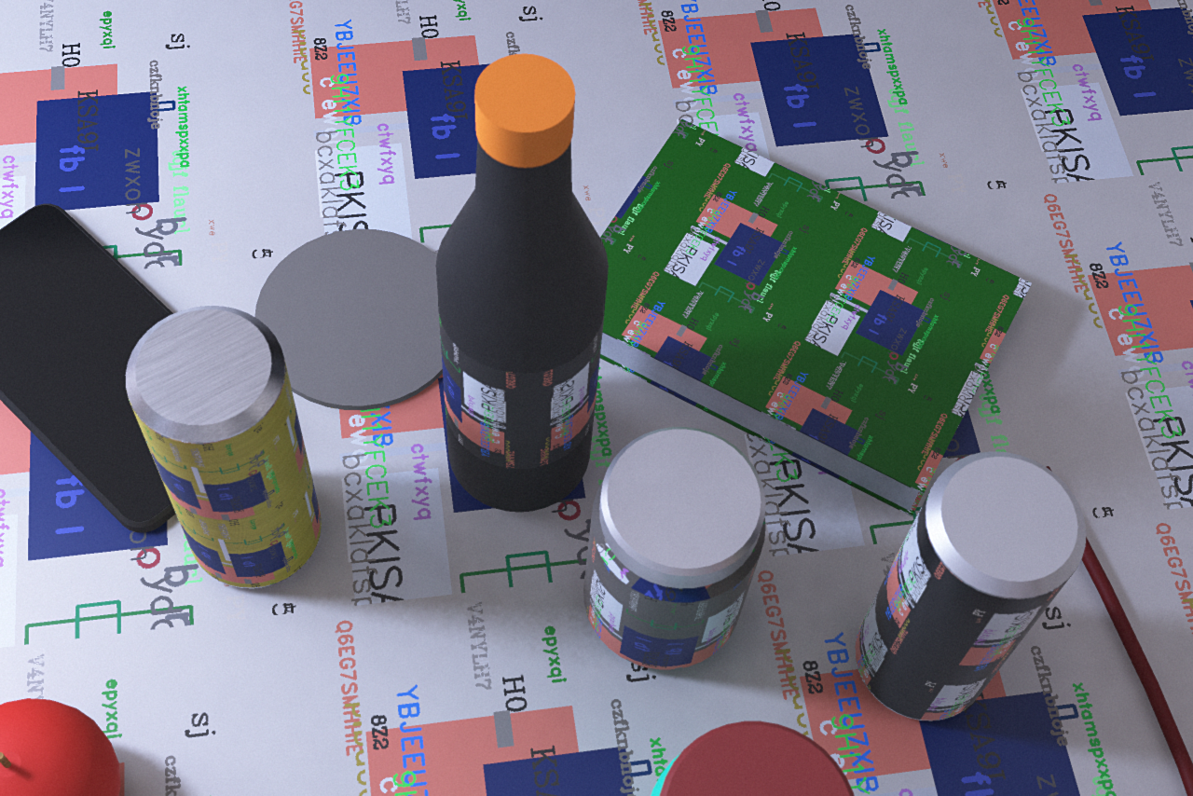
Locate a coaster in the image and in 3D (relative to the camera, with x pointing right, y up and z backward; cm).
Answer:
(356, 318), at (-10.4, 3.5, -71.4)

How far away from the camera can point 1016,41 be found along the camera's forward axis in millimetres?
815

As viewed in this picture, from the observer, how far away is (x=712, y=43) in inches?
31.69

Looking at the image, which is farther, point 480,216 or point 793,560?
point 793,560

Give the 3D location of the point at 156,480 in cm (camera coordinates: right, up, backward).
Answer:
(-17.9, -3.4, -66.7)

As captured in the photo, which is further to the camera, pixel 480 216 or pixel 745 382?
pixel 745 382

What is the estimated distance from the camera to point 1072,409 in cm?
71.4

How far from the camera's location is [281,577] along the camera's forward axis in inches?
25.60

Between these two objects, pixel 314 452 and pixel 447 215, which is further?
pixel 447 215

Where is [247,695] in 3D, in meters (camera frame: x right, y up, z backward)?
(-0.135, -0.115, -0.634)

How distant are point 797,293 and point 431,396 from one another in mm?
164

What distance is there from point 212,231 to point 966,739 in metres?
0.391

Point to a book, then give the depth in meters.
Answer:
[801,313], 0.704 meters

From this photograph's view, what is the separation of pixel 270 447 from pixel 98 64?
303mm

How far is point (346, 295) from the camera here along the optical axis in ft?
2.360

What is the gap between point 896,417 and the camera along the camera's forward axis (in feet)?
2.237

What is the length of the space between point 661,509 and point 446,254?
0.116 metres

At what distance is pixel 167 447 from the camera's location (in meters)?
0.550

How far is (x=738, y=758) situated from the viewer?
51.1 cm
